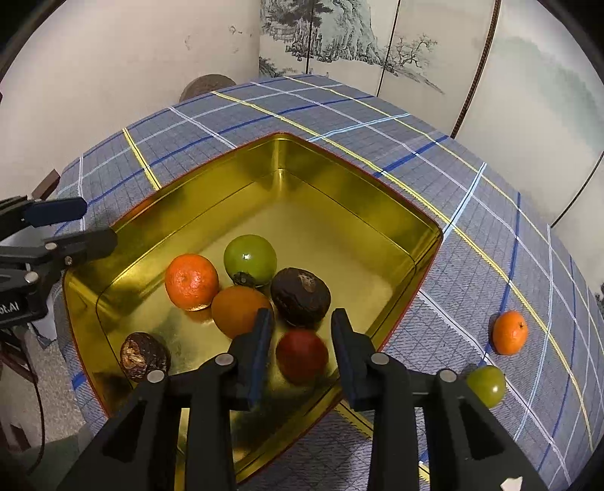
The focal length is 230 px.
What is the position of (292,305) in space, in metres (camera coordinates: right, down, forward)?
(-0.004, 0.028, 0.131)

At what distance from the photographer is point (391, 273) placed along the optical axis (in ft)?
0.589

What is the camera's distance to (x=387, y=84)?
0.784m

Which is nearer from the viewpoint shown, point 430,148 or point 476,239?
point 476,239

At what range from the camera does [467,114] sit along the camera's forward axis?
1.671 feet

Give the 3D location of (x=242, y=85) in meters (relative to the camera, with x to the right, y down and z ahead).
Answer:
(-0.141, -0.419, 0.441)

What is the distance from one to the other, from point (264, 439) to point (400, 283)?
0.499 feet

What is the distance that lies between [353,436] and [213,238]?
0.594 feet

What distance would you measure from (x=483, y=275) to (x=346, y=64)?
3.987ft

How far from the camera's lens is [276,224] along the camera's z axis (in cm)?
19.7

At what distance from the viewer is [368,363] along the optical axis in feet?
0.241

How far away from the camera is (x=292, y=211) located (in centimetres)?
20.6

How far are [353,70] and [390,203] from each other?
3.798 feet

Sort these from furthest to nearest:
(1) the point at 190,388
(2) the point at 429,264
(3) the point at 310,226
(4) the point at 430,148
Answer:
(4) the point at 430,148, (3) the point at 310,226, (2) the point at 429,264, (1) the point at 190,388

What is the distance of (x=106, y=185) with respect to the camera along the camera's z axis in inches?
8.67

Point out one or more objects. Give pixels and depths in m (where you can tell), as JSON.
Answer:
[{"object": "blurred red fruit", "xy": [302, 355], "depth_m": 0.106}, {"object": "smooth orange fruit", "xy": [240, 310], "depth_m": 0.126}, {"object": "green fruit", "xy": [486, 385]}, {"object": "mandarin", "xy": [192, 281], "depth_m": 0.131}, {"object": "gold tray", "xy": [340, 188], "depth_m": 0.200}]

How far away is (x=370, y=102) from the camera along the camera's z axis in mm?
420
